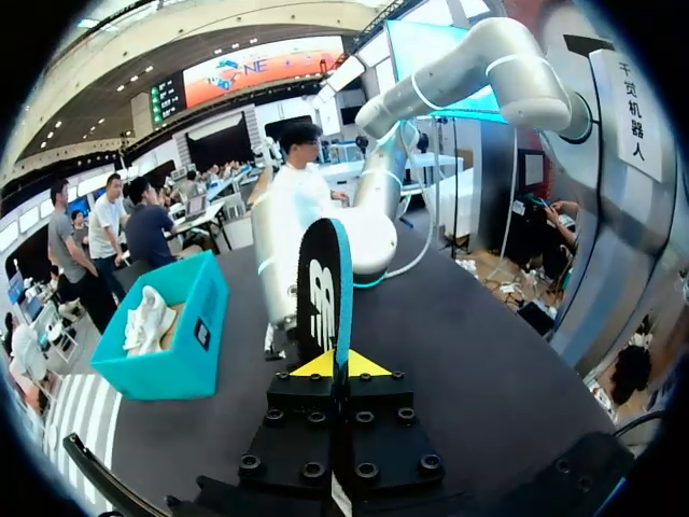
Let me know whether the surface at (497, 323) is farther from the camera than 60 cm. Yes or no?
No.
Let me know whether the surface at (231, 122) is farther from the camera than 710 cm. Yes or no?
No.
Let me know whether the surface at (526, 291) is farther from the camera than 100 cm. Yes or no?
Yes.
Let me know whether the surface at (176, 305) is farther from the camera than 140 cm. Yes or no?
No.
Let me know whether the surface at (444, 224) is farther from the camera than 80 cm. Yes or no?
Yes.
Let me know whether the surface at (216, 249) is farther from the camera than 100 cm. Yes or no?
Yes.
